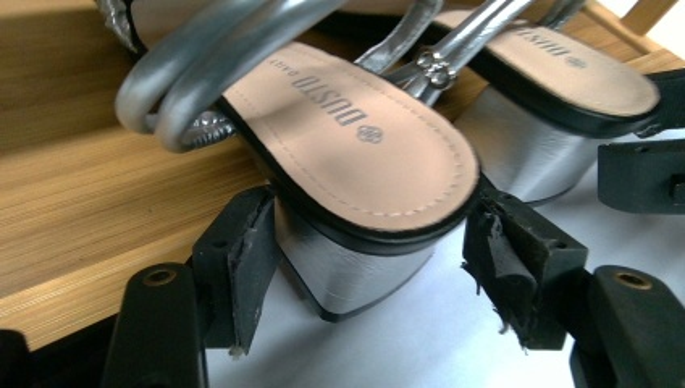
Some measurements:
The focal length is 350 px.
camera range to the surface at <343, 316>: 10 cm
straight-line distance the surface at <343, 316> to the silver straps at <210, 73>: 7 cm
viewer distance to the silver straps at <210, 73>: 6 cm
